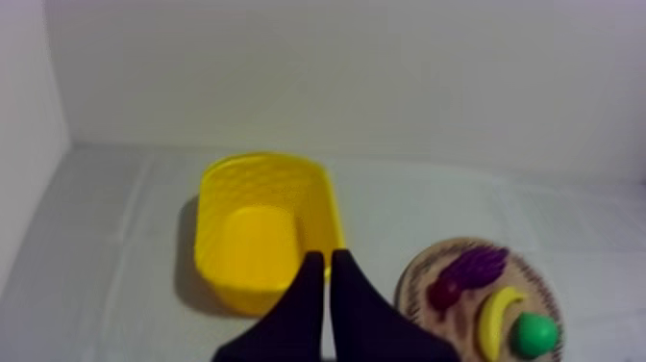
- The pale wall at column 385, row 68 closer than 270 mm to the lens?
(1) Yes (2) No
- (2)
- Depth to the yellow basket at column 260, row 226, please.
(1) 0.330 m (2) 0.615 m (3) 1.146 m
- (2)
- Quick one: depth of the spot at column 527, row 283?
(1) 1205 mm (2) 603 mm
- (2)
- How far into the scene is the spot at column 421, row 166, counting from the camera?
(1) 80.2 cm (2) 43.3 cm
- (1)
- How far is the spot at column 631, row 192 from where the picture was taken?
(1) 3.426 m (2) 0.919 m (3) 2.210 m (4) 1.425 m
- (2)
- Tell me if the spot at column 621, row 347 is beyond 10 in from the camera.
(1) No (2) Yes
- (2)
